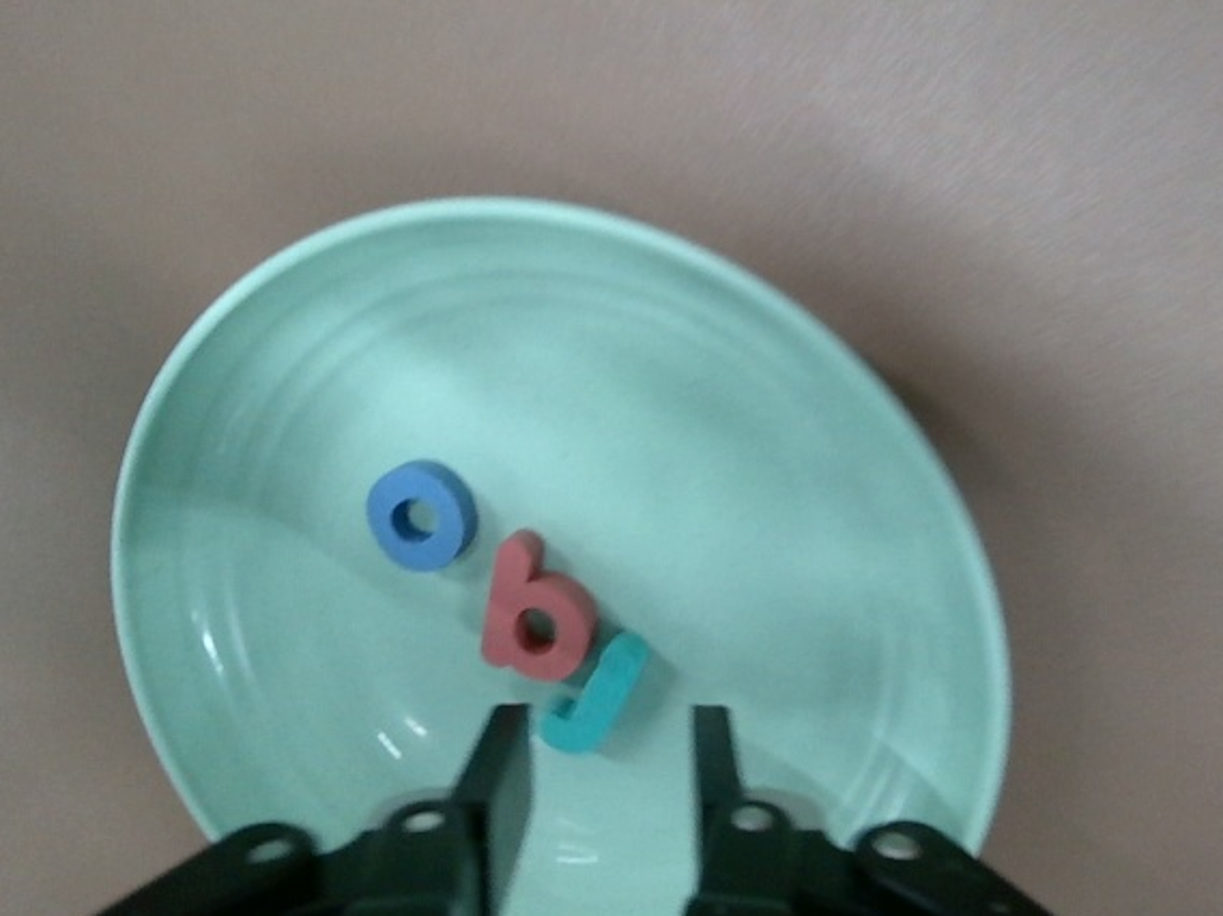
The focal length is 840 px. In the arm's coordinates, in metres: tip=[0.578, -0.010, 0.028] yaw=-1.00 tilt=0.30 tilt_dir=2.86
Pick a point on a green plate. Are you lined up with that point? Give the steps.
Green plate: pixel (632, 401)
Going straight down, the gripper lands at: (643, 674)
Error right in the image ≈ -0.002 m
Error up in the image ≈ 0.062 m
Image right, in the arm's axes = (cos(yaw), sin(yaw)) = (cos(-1.00), sin(-1.00)) = (0.540, -0.841)
Image up, in the arm's axes = (-sin(yaw), cos(yaw)) = (0.841, 0.540)
Move = error right * image right + error up * image up = -0.002 * (0.540, -0.841) + 0.062 * (0.841, 0.540) = (0.051, 0.035) m
New position = tip + move = (0.578, -0.010) + (0.051, 0.035) = (0.629, 0.025) m
Distance to move = sqrt(0.051^2 + 0.035^2) = 0.062 m
Lined up (within 0.02 m)? 0.062 >= 0.02, so no
